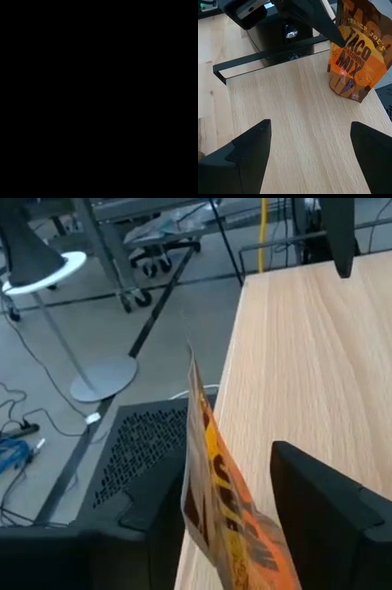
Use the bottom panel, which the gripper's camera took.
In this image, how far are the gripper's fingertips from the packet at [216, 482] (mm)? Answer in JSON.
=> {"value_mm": 10}
